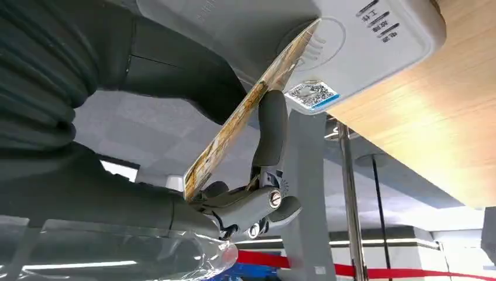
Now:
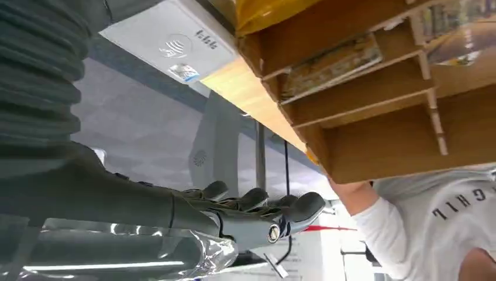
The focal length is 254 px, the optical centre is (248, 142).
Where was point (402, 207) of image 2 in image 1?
out of view
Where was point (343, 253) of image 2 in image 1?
out of view
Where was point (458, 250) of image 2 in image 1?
out of view
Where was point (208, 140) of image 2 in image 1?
[292, 167]
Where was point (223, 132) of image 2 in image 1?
[307, 158]
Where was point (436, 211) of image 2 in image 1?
out of view
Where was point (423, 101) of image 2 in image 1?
out of view
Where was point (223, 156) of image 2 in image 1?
[308, 185]
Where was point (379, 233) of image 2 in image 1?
out of view
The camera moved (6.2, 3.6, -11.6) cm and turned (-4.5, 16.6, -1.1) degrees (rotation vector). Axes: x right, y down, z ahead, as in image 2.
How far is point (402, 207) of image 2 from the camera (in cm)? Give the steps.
In image 1: out of view, so can't triangulate
Depth ≈ 71.4 cm
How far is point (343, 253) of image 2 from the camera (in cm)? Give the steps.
In image 1: out of view, so can't triangulate
Depth ≈ 528.1 cm
